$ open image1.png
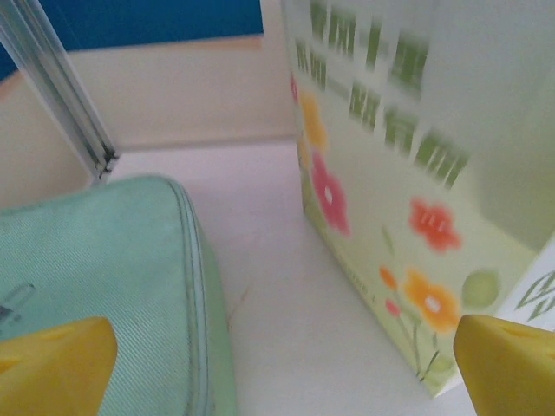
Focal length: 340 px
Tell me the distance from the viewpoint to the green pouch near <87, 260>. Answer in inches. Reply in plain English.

The camera sees the green pouch near <87, 260> at a depth of 9.5 in.

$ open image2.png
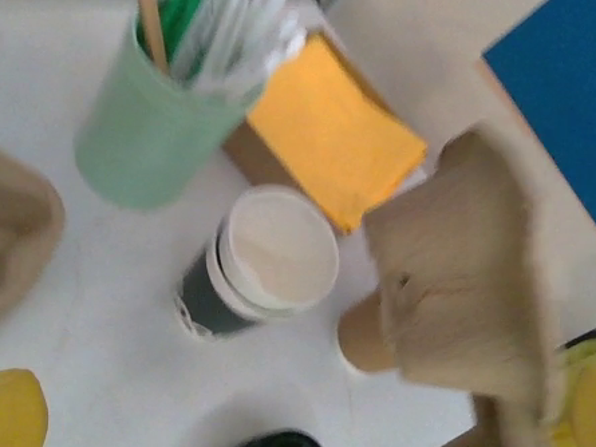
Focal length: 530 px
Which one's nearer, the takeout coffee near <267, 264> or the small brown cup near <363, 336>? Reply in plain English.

Between the small brown cup near <363, 336> and the takeout coffee near <267, 264>, the nearer to the camera turns out to be the takeout coffee.

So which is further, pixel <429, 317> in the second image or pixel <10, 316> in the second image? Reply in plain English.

When pixel <429, 317> in the second image and pixel <10, 316> in the second image are compared by camera distance, the farther is pixel <10, 316> in the second image.

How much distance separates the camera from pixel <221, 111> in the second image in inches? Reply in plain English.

Pixel <221, 111> in the second image appears at a camera distance of 14.1 in.

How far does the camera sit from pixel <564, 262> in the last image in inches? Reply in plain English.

The z-distance from the camera to pixel <564, 262> in the last image is 27.6 in.

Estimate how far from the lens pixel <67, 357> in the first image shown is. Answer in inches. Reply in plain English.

Pixel <67, 357> in the first image shown is at a depth of 3.0 in.

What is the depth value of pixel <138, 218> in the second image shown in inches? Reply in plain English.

The distance from the camera to pixel <138, 218> in the second image shown is 17.9 in.

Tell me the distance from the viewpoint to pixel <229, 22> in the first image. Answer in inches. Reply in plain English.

The camera's distance to pixel <229, 22> in the first image comes out to 15.4 in.

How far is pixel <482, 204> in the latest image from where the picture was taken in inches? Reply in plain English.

Pixel <482, 204> in the latest image appears at a camera distance of 6.4 in.

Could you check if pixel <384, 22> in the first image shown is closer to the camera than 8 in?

yes

